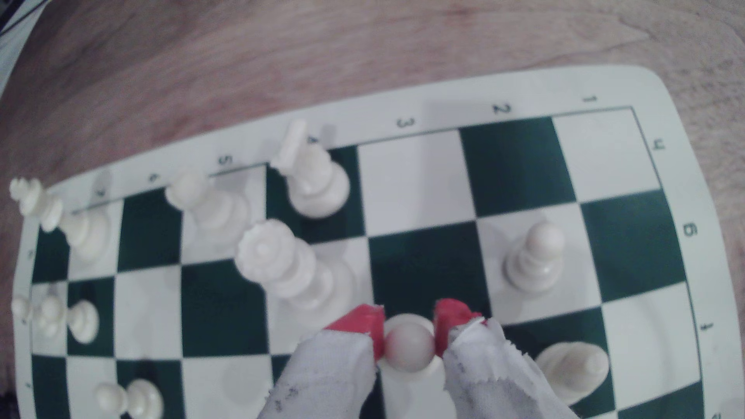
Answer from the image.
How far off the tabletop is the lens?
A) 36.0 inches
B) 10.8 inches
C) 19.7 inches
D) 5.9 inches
D
